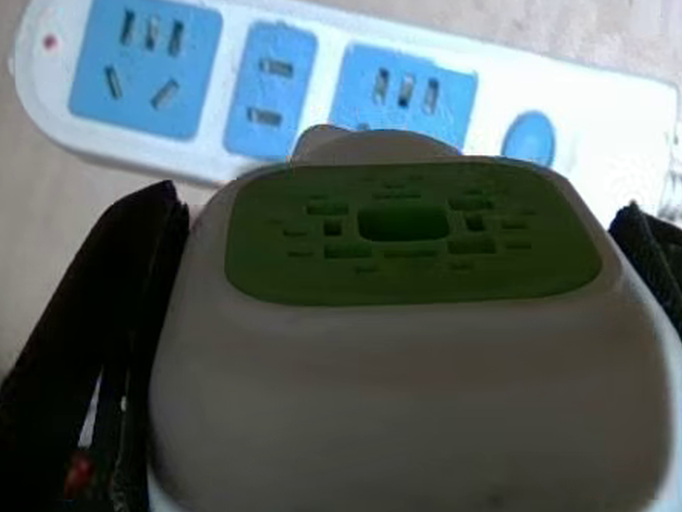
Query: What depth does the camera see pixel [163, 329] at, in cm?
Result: The camera is 9.0 cm from pixel [163, 329].
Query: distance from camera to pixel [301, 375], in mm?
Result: Close to 80 mm.
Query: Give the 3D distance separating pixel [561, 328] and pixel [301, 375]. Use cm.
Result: The distance is about 2.2 cm.
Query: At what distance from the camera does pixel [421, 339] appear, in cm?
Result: The camera is 8.1 cm from pixel [421, 339].
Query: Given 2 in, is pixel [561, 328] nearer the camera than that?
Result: No
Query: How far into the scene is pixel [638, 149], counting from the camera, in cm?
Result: Pixel [638, 149] sits about 25.5 cm away.
